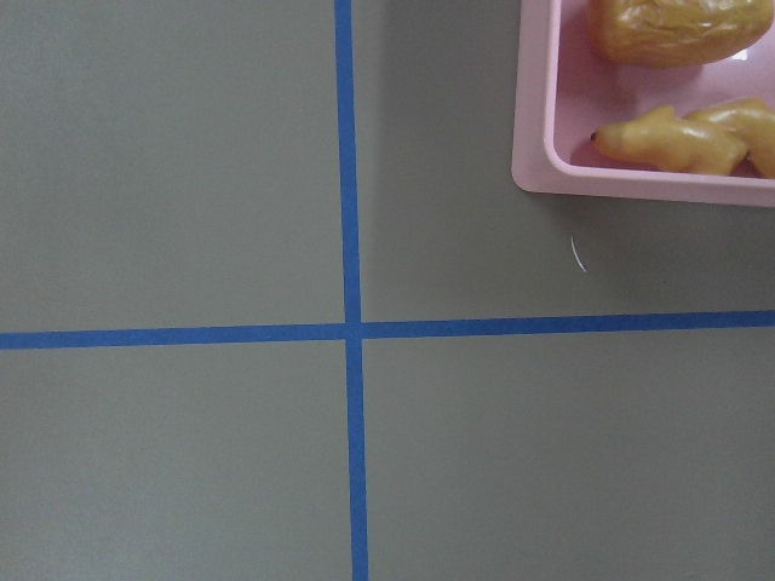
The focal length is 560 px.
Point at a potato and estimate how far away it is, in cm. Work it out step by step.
Location: (672, 29)
Edge pixels: (591, 34), (763, 34)
Apparent span = 763 - 591 = 172 px
Physical span ≈ 8.9 cm
Depth = focal length * physical span / apparent span = 560 * 8.9 / 172 = 29.0 cm
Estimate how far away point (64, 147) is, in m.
0.336
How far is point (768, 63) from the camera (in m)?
0.339
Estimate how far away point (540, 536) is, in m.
0.349
